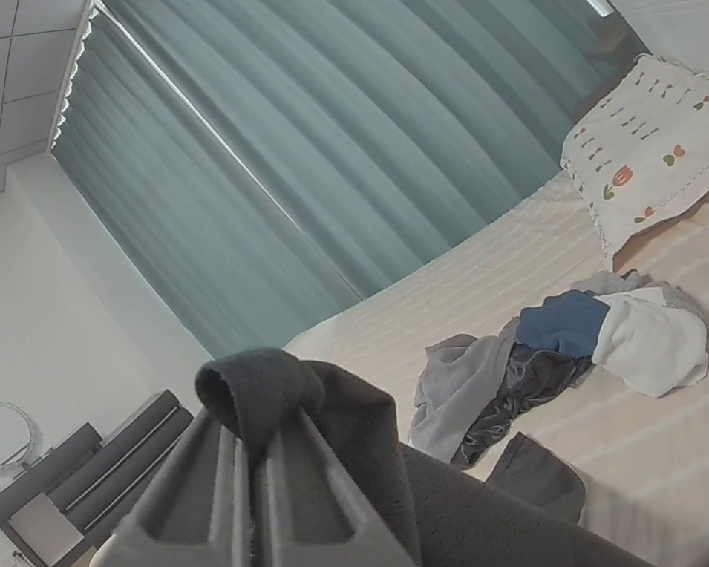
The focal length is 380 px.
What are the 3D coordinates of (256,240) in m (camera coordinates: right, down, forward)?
(-0.585, -0.250, 2.276)

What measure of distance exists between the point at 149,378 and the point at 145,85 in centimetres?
223.3

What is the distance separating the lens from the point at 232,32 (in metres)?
1.590

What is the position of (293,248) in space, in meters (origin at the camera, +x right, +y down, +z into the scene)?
(-0.344, -0.198, 2.206)

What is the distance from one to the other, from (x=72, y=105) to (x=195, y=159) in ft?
4.512

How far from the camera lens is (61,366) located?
2.418 m

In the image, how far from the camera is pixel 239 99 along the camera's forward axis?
1794mm

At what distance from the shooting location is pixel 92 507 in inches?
80.86

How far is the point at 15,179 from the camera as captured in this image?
2320mm

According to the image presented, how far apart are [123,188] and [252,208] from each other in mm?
1213

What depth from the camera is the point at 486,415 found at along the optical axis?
644 mm

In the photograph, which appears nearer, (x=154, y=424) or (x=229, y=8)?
(x=229, y=8)

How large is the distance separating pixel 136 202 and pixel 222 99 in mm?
1230

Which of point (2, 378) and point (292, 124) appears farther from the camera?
point (2, 378)

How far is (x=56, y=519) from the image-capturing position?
1920mm

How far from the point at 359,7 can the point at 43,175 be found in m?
2.981

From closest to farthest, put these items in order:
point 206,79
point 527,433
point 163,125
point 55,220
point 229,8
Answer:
1. point 527,433
2. point 229,8
3. point 206,79
4. point 163,125
5. point 55,220

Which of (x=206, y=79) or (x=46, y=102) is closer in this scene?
(x=206, y=79)

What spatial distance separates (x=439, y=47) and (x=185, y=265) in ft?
7.222

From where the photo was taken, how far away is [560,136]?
1461 millimetres

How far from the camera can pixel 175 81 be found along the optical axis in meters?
1.843

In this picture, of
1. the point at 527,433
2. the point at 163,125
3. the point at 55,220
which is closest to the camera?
the point at 527,433

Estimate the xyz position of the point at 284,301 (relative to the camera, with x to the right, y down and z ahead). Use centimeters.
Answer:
(-43.8, 12.2, 247.0)
